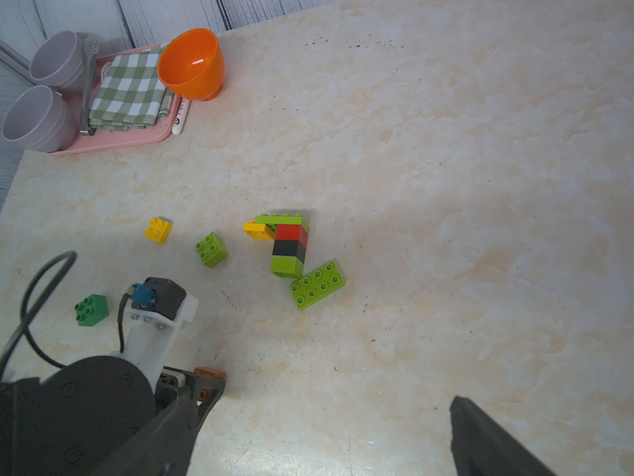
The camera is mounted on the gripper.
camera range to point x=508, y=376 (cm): 24.9
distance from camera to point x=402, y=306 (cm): 29.5
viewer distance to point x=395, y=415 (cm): 26.3
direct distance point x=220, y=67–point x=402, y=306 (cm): 43.8
